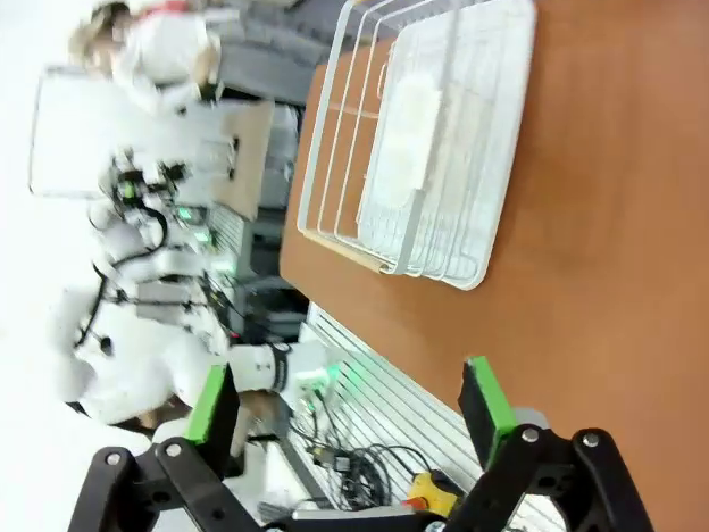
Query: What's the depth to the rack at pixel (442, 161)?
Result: 44.5 centimeters
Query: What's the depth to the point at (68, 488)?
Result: 227.9 centimeters
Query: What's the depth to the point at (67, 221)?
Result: 291.0 centimeters
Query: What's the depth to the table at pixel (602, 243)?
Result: 37.7 centimeters
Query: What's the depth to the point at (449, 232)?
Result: 47.4 centimeters
